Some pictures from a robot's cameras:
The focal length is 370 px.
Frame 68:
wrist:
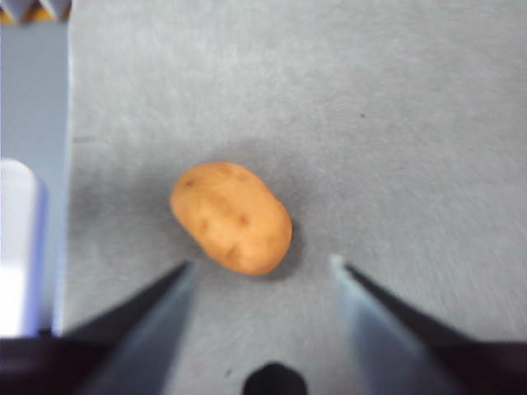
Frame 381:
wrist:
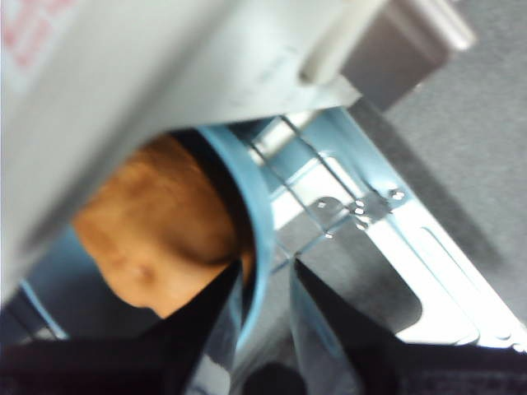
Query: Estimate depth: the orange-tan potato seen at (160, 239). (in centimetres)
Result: 13.7 cm
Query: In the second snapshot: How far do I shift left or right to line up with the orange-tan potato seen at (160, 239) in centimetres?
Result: left 4.0 cm
